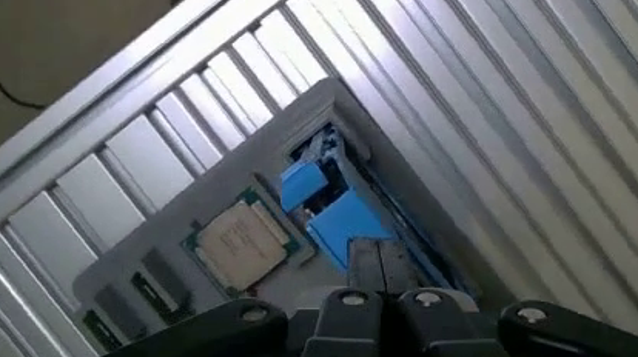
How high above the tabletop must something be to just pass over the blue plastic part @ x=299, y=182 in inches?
6.6 inches
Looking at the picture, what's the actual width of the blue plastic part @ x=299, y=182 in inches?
0.6 inches
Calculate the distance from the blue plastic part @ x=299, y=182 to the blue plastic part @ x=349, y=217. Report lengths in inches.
0.8 inches
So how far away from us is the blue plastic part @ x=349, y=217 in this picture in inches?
7.7 inches
